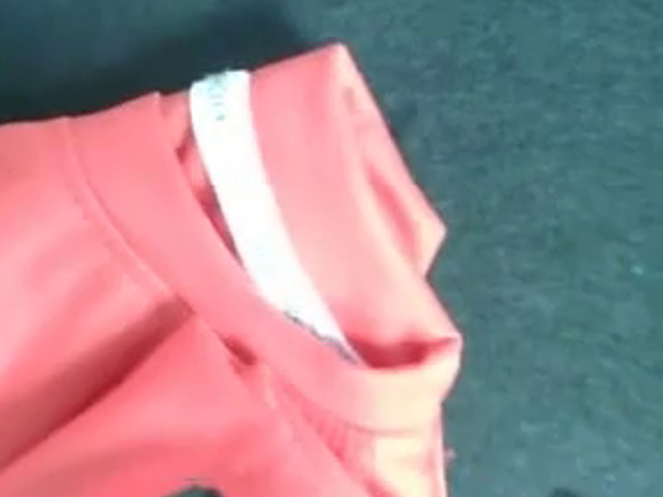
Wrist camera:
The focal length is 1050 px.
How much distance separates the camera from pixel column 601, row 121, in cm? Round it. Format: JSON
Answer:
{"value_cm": 23}
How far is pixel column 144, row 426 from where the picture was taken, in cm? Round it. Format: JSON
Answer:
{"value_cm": 19}
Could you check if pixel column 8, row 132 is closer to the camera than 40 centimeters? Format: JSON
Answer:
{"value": true}
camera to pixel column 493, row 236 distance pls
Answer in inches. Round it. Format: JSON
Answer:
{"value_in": 9}
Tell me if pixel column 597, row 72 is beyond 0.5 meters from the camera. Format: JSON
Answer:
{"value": false}
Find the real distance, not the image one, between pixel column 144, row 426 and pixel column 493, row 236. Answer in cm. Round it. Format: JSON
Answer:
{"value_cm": 9}
